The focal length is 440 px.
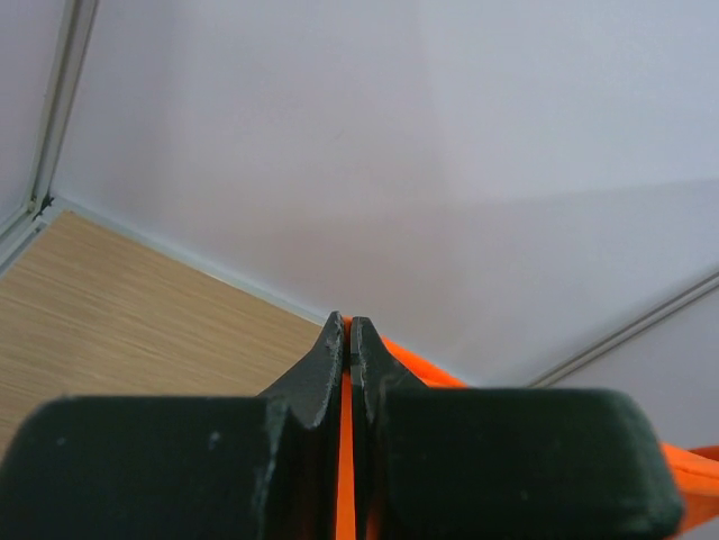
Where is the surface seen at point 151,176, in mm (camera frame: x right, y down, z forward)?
(-378, -174, 792)

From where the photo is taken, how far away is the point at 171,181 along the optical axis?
2.615ft

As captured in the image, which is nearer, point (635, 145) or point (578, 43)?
point (578, 43)

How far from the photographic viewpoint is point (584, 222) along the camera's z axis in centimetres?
84.3

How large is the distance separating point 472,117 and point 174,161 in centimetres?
51.4

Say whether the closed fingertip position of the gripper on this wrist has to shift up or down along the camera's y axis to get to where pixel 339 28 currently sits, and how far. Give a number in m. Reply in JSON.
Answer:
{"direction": "up", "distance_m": 0.368}

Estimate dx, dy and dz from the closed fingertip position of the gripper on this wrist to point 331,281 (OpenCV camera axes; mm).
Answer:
(-58, 2, 801)

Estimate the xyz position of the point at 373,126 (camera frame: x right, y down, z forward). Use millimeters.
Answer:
(21, -239, 724)

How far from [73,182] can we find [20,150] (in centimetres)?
13.9

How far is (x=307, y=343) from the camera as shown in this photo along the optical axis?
36.39 inches

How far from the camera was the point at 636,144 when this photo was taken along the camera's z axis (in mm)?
733

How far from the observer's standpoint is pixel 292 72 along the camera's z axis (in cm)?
67.0

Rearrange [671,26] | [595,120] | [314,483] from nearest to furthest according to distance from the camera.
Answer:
1. [314,483]
2. [671,26]
3. [595,120]

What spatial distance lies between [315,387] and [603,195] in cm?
86.2

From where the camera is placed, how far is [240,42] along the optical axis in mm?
642

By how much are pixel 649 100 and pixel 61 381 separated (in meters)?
0.97

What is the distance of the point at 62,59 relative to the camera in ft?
2.09

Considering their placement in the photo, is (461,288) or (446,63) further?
(461,288)

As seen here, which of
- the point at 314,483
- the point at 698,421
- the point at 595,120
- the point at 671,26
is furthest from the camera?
the point at 698,421

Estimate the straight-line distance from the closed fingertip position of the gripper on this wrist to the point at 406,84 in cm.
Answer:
61.7

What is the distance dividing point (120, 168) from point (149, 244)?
0.503ft

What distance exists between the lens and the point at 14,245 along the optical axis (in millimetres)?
721

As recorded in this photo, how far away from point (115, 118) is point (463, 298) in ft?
2.47

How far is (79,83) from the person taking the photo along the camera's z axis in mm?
684

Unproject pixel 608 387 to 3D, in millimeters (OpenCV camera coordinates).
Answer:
(582, 270, 1028)

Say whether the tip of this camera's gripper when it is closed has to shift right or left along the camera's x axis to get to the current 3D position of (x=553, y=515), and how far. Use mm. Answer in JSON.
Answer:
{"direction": "right", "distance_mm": 16}

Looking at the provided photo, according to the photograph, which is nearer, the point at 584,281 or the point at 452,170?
the point at 452,170
